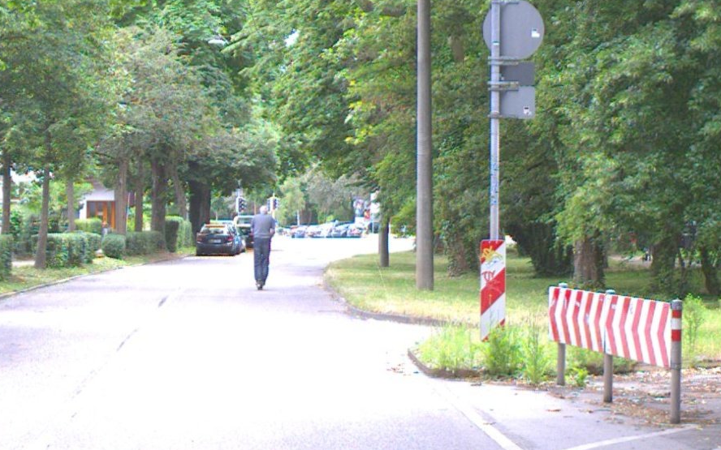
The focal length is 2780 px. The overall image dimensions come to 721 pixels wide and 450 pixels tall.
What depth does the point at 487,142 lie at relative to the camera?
64213mm

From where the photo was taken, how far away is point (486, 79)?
181ft

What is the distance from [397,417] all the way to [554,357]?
4.79 m

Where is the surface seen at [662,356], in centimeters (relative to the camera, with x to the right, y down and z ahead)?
(244, 106, 2260)

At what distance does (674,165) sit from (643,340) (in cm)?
1867

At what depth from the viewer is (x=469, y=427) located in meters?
20.7

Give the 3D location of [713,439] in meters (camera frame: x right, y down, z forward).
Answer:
(2.55, 1.55, 20.19)

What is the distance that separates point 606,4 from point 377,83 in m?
25.7

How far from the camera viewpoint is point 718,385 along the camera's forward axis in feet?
84.8

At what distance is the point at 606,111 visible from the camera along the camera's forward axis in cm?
4333

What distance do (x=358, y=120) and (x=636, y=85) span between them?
37169 millimetres

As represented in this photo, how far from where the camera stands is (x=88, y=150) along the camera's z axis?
2924 inches

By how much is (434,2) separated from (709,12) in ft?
50.6

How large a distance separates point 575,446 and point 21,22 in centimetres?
3115

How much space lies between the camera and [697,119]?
4215 cm

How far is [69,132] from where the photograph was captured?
7355cm

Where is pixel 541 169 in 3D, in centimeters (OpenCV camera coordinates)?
(359, -111, 5538)

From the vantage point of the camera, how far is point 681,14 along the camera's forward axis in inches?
1851
